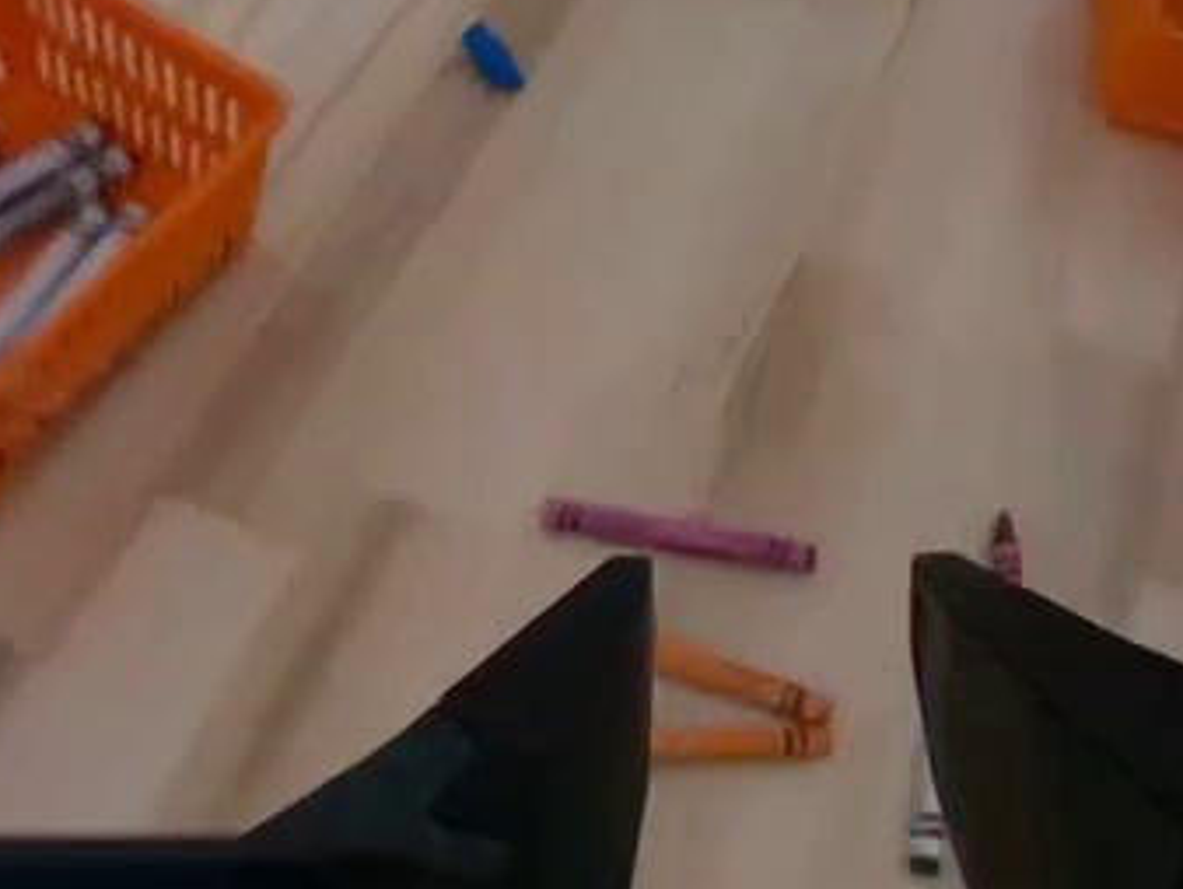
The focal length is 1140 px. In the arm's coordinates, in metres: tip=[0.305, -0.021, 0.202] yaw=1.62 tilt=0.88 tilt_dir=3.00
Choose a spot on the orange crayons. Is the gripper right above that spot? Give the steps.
Orange crayons: pixel (743, 684)
Spot straight below the gripper: (553, 886)
Error right in the picture ~ 0.048 m
Error up in the picture ~ 0.053 m
Picture right, in the arm's axes = (cos(yaw), sin(yaw)) = (cos(1.62), sin(1.62)) = (-0.049, 0.999)
Picture up, in the arm's axes = (-sin(yaw), cos(yaw)) = (-0.999, -0.049)
Move = error right * picture right + error up * picture up = 0.048 * (-0.049, 0.999) + 0.053 * (-0.999, -0.049) = (-0.055, 0.045) m
Goal = tip + move = (0.305, -0.021) + (-0.055, 0.045) = (0.250, 0.024) m
Length of the move = sqrt((-0.055)**2 + 0.045**2) = 0.071 m
Lined up (within 0.02 m)? 0.071 >= 0.02, so no
